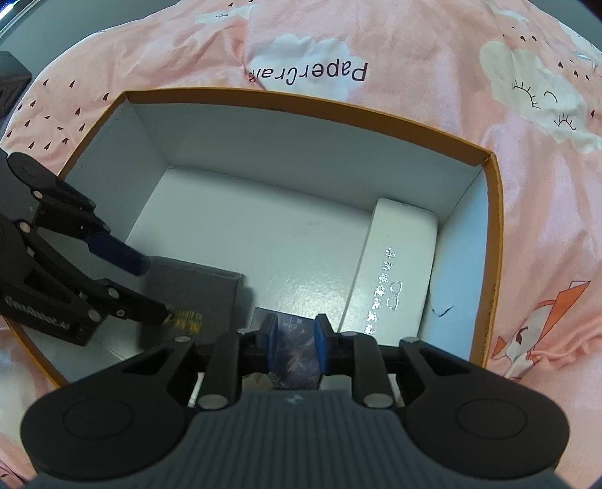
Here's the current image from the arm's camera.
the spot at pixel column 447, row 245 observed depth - 0.193 metres.
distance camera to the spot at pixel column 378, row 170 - 0.194 metres.
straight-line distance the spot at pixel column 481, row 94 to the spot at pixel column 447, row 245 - 0.200 metres.
